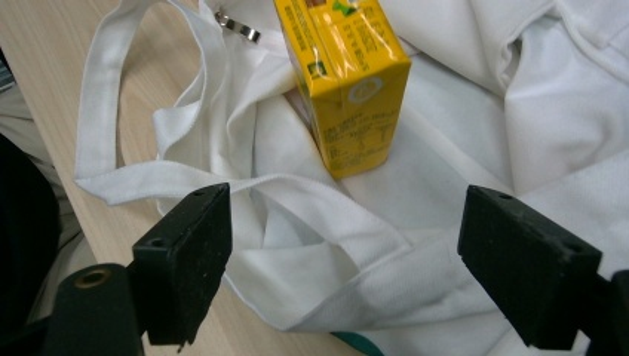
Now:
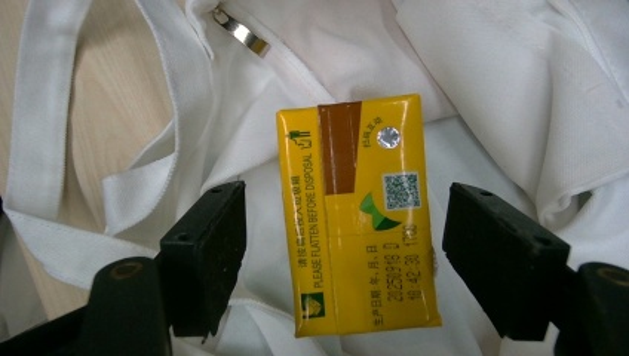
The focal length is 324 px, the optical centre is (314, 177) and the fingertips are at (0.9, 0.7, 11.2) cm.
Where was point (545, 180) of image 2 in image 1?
[486, 48]
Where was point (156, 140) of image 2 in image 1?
[188, 89]
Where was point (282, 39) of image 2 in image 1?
[269, 30]
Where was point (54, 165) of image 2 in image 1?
[108, 155]
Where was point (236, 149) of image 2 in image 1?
[250, 88]
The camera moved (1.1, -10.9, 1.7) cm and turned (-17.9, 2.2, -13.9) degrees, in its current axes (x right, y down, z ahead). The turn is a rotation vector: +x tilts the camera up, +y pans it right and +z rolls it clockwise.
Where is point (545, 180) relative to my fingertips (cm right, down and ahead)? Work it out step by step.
In image 1: (486, 48)
Lens distortion: small
With the camera's turn undone = (486, 48) rotated by (17.9, -2.2, 13.9) degrees = (541, -29)
Parallax in y = -29 - 180 = -209 px
Pixels from centre = -29 - 177 = -206 px
Depth = (focal length * move down - pixels from centre * move ahead) / parallax = (324 * (-10.9) - (-206) * 1.7) / (-209) = (-3531.6 - (-350.2)) / (-209) = -3181.4 / (-209) = 15.2 cm
Right of the camera ~ 11.0 cm
Down from the camera ~ 0.1 cm
Offset = (right, down, depth) - fingertips = (11.0, 0.1, 15.2) - (0.9, 0.7, 11.2) = (10.1, -0.6, 4.0) cm
Is that point where the fingertips would close? no
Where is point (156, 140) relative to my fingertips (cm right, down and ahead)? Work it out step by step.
In image 1: (188, 89)
Lens distortion: small
With the camera's turn undone = (188, 89) rotated by (17.9, -2.2, 13.9) degrees = (194, -73)
Parallax in y = -73 - 140 = -213 px
Pixels from centre = -73 - 177 = -250 px
Depth = (focal length * move down - pixels from centre * move ahead) / parallax = (324 * (-10.9) - (-250) * 1.7) / (-213) = (-3531.6 - (-425)) / (-213) = -3106.6 / (-213) = 14.6 cm
Right of the camera = (x - centre x) * depth / focal length = (156 - 314) * 14.6 / 324 = -7.1 cm
Down from the camera = (y - centre y) * depth / focal length = (140 - 177) * 14.6 / 324 = -1.7 cm
Offset = (right, down, depth) - fingertips = (-7.1, -1.7, 14.6) - (0.9, 0.7, 11.2) = (-8.0, -2.4, 3.4) cm
Is that point where the fingertips would close? no
